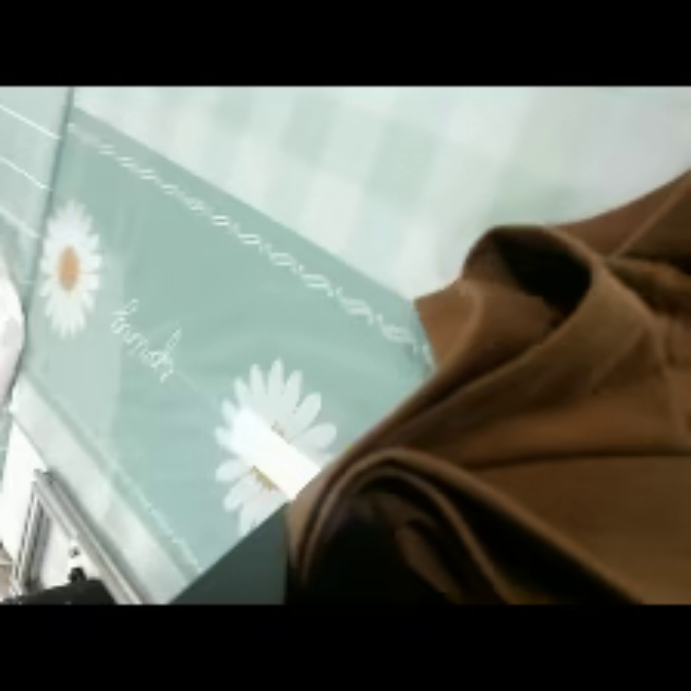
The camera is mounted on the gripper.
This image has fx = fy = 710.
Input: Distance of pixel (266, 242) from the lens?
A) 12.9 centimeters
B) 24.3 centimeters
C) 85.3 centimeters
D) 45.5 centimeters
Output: D
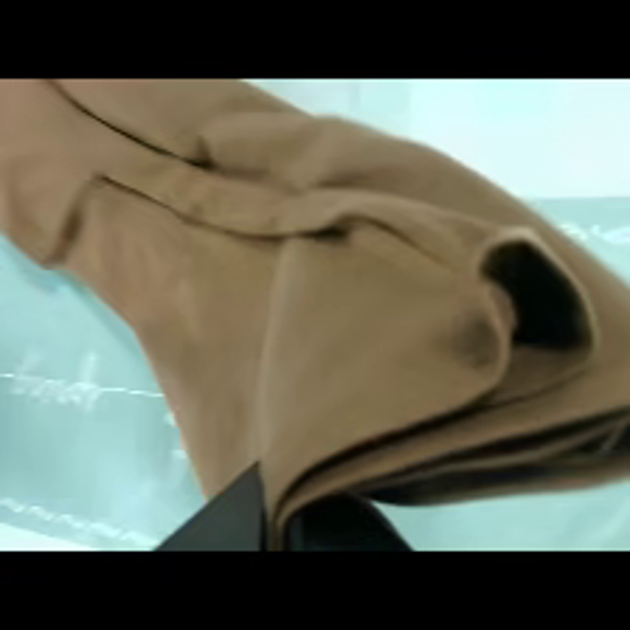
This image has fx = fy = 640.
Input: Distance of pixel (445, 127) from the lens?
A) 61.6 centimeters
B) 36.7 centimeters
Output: B
